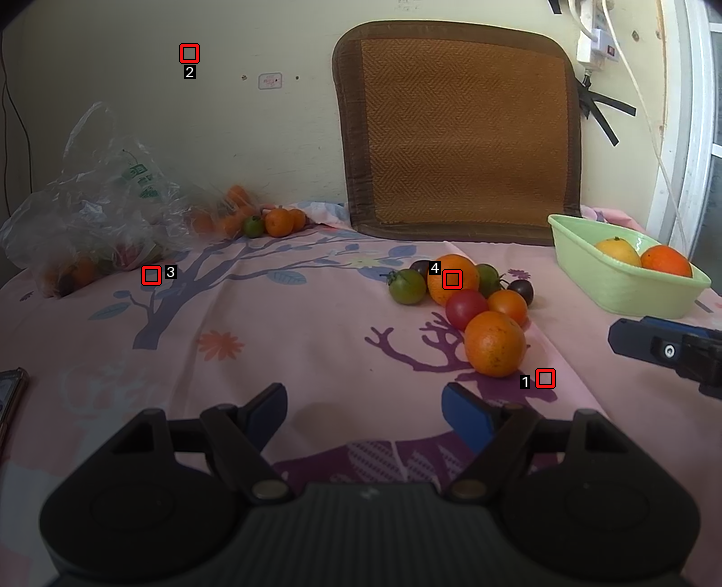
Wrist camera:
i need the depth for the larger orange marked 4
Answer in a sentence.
Relative to the camera, the larger orange marked 4 sits at a depth of 237 millimeters.
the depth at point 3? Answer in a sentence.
Along the camera's viewing axis, point 3 is 300 millimeters out.
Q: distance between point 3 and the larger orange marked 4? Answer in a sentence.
Taking depth into account, point 3 and the larger orange marked 4 are 296 millimeters apart.
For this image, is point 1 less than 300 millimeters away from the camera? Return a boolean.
true
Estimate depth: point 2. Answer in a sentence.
The camera sees point 2 at a depth of 327 millimeters.
